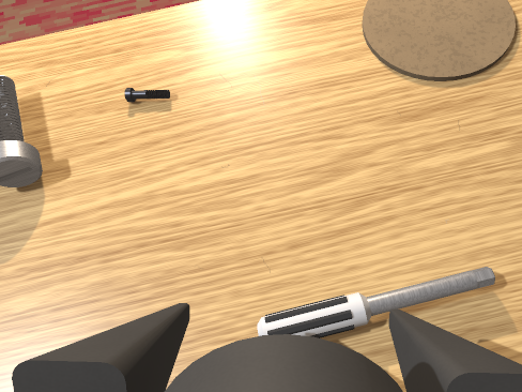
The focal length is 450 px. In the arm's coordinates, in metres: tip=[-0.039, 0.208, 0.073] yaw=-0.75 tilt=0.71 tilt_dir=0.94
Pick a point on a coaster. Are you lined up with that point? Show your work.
Coaster: at (437, 23)
Where the gripper would land, going straight down: (301, 339)
Error right in the image ≈ 0.091 m
Error up in the image ≈ 0.218 m
Image right, in the arm's axes = (cos(yaw), sin(yaw)) = (cos(-0.75), sin(-0.75)) = (0.732, -0.682)
Image up, in the arm's axes = (-sin(yaw), cos(yaw)) = (0.682, 0.732)
Move = error right · image right + error up · image up = 0.091 · (0.732, -0.682) + 0.218 · (0.682, 0.732) = (0.215, 0.098) m
Target = tip + move = (-0.039, 0.208) + (0.215, 0.098) = (0.176, 0.306) m
Distance to move = √(0.215² + 0.098²) = 0.236 m
Lined up (within 0.02 m)? 0.236 ≥ 0.02, so no
